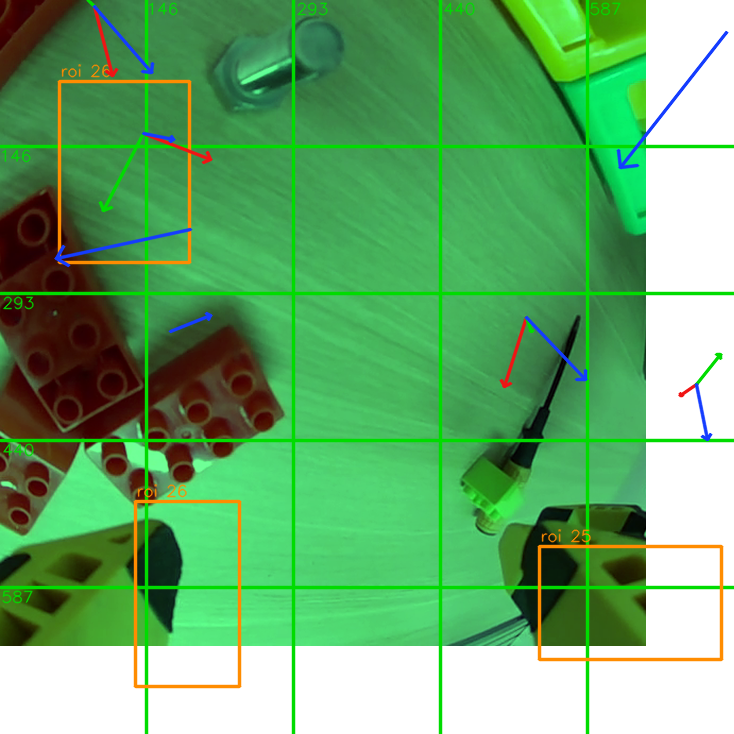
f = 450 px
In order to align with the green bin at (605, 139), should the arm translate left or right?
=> right
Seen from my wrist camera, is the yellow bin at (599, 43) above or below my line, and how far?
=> up 13.0 cm
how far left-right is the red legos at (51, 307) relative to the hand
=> left 8.0 cm
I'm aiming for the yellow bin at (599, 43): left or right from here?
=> right
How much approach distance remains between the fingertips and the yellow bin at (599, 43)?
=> 11.0 cm
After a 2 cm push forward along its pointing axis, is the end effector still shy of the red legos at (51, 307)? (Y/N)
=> Y
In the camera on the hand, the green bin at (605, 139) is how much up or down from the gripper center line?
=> up 8.7 cm
